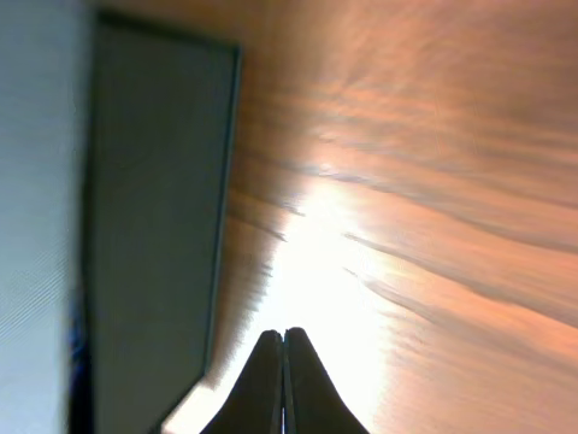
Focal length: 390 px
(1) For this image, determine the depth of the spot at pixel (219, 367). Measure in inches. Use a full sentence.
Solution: The range from the camera to the spot at pixel (219, 367) is 8.9 in.
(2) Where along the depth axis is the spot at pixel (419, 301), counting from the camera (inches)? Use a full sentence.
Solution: The z-distance from the camera to the spot at pixel (419, 301) is 6.7 in.
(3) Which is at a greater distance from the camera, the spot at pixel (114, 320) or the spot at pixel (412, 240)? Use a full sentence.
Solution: In this photo, of the spot at pixel (114, 320) and the spot at pixel (412, 240), the more distant one is the spot at pixel (412, 240).
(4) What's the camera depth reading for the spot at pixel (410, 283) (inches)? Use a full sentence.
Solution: Relative to the camera, the spot at pixel (410, 283) sits at a depth of 6.7 in.
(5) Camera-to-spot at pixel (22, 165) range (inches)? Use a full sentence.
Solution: From the lens, the spot at pixel (22, 165) is about 4.3 in away.
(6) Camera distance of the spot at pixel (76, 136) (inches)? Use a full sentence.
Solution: Seen from the camera, the spot at pixel (76, 136) lies at a depth of 4.4 in.
